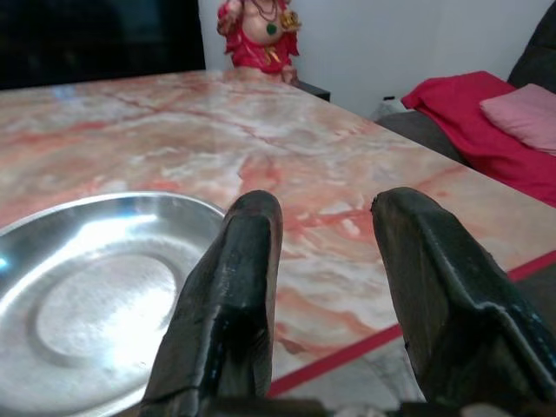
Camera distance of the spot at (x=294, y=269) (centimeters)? 26.7
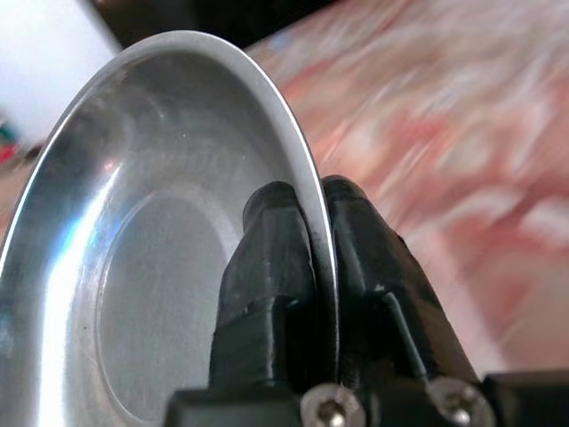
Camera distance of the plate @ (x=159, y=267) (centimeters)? 14.6
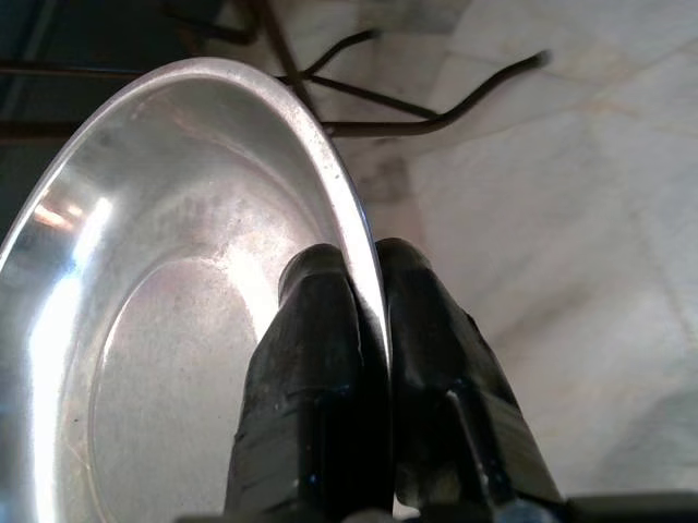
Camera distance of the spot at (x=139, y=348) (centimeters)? 16.0
